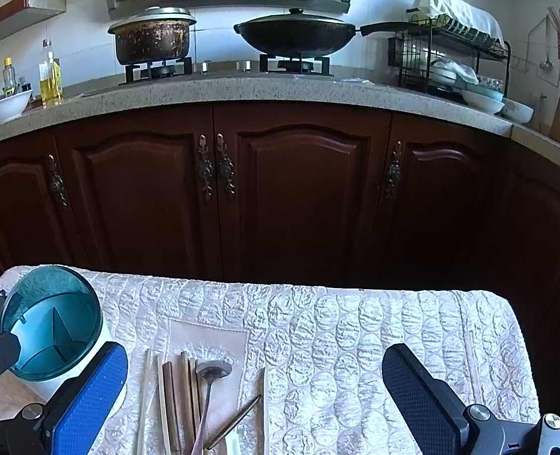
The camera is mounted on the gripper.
If I'm looking through this camera, how far away is the spot at [168, 86]? Write numbers in words.
Fifty-six centimetres
The empty teal holder is how far from the camera? Write numbers in words. Write none for anything that's not in the picture.
Twenty-five centimetres
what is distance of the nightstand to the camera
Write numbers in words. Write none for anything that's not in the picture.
none
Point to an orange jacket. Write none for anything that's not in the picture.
none
what's the real distance the spot at [75, 382] to the spot at [153, 322]
Write numbers in words.
Thirty centimetres
